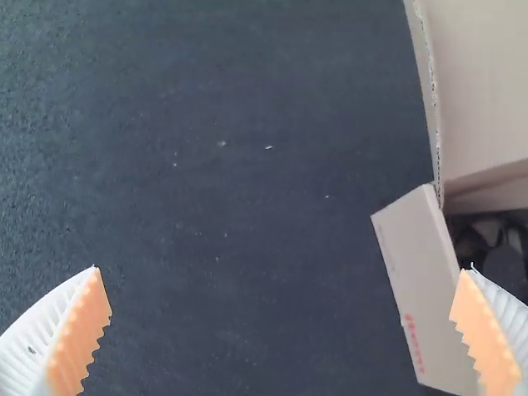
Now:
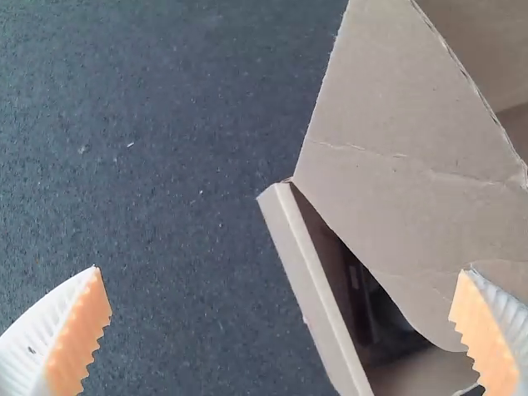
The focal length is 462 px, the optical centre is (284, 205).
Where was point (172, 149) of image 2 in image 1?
[305, 158]
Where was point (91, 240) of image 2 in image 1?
[222, 223]
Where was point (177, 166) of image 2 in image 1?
[309, 173]
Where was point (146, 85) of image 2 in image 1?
[286, 102]
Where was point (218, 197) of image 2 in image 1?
[340, 204]
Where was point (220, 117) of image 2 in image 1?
[346, 140]
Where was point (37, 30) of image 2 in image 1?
[182, 31]
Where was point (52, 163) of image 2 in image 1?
[191, 149]
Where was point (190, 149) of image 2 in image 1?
[320, 161]
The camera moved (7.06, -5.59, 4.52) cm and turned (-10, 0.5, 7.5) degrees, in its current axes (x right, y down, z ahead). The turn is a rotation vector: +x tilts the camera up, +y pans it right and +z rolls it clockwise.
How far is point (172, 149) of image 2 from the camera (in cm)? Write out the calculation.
Match in image 1: (305, 158)
Lens distortion: small
Without the rotation = (305, 158) rotated by (10, -0.5, -7.5) degrees = (290, 72)
Shift in x = 290 - 172 = 118 px
Pixels from centre = 290 - 284 = 6 px
Depth = (focal length * move right - pixels from centre * move ahead) / shift = (462 * 7.06 - 6 * 4.52) / 118 = (3261.72 - 27.12) / 118 = 3234.6 / 118 = 27.4 cm
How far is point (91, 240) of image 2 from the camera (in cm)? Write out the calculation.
Match in image 1: (222, 223)
Lens distortion: too large to triangulate
Depth ≈ 25.2 cm
